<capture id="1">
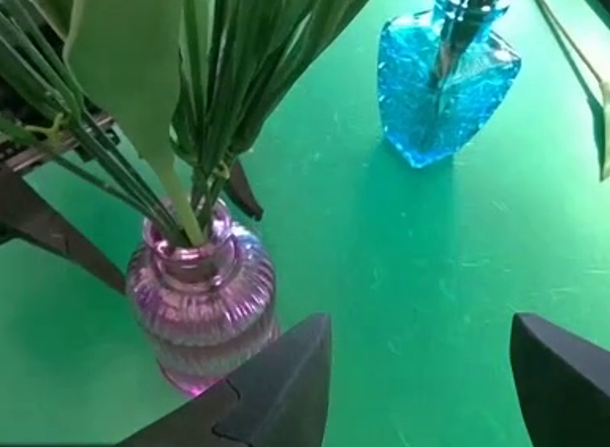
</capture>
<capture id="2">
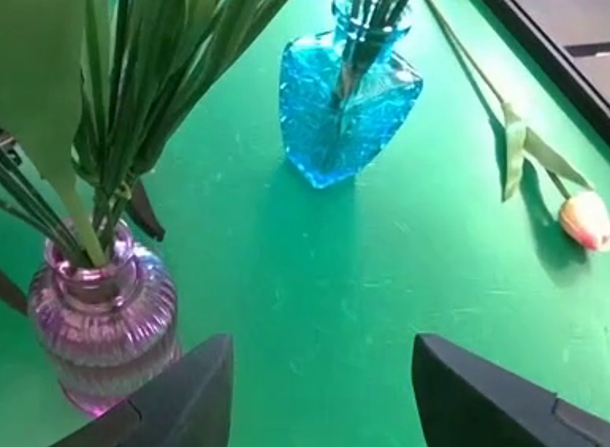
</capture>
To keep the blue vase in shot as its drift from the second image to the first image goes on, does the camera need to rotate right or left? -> right
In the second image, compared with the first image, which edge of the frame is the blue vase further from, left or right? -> right
